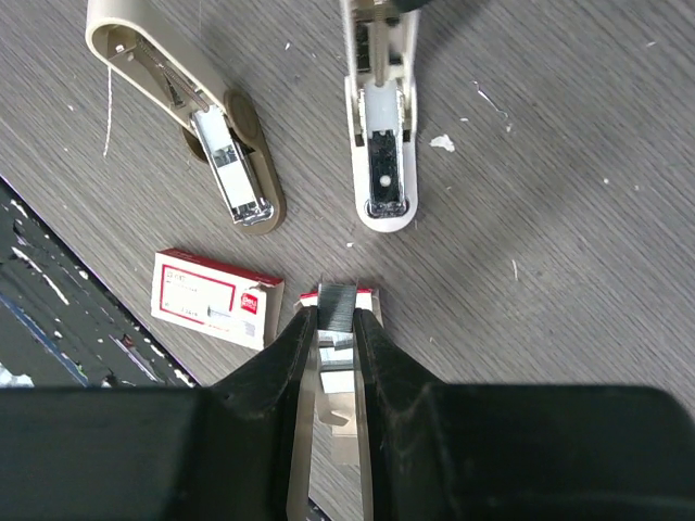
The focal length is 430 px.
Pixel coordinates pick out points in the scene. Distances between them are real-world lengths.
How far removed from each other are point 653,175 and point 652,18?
2.26 inches

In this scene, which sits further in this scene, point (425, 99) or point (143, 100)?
point (143, 100)

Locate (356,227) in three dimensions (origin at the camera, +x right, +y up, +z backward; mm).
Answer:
(7, 18, -205)

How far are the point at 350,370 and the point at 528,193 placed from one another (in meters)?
0.119

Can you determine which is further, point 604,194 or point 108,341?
point 108,341

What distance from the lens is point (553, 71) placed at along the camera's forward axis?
16.9 centimetres

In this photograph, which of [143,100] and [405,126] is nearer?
[405,126]

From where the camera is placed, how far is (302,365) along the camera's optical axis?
0.092 m

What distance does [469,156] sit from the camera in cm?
18.4

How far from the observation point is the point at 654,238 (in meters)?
0.174

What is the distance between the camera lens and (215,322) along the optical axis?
220 millimetres

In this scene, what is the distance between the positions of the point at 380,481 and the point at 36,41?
0.910 feet

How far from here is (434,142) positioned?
18.7 cm

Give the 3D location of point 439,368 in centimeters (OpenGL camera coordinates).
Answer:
(4.9, -5.1, -21.2)

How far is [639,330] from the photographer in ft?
0.604

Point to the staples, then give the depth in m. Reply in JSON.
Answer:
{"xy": [340, 297], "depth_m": 0.142}

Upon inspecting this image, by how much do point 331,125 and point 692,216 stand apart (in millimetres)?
154

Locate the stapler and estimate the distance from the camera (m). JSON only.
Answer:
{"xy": [382, 119], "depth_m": 0.172}

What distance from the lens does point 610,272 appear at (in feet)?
0.595
